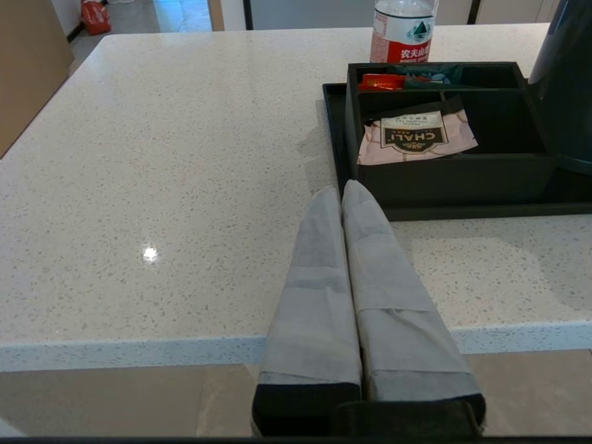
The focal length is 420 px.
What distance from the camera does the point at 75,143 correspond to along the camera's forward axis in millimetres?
483

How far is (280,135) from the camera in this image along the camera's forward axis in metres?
0.481

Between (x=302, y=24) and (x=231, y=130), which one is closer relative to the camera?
(x=231, y=130)

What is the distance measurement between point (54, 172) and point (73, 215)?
81 millimetres

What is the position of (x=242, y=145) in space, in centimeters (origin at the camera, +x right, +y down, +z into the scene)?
(-5.9, -8.6, 47.0)

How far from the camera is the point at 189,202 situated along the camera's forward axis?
40.1 cm

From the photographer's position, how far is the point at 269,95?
0.553m

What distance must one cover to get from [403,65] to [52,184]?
0.371m

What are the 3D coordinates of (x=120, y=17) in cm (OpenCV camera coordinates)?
(-145.1, -168.7, 345.1)

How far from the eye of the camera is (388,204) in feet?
1.222

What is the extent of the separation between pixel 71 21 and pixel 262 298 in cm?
365.7

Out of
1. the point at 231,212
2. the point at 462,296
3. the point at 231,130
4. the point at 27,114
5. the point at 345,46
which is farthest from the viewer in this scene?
the point at 27,114

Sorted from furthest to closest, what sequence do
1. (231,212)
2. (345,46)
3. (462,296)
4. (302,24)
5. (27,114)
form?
(27,114) → (302,24) → (345,46) → (231,212) → (462,296)

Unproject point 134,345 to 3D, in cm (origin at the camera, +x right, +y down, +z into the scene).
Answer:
(-11.5, 8.8, 29.9)

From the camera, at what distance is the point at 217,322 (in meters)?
0.306

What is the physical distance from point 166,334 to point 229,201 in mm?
145

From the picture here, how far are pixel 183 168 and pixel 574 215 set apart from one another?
381 millimetres

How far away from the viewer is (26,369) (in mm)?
317

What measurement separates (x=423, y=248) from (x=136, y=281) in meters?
0.236

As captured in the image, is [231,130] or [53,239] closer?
[53,239]

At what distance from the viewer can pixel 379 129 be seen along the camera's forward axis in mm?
348

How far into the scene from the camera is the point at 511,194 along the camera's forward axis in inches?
14.34

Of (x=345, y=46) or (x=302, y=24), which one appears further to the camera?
(x=302, y=24)
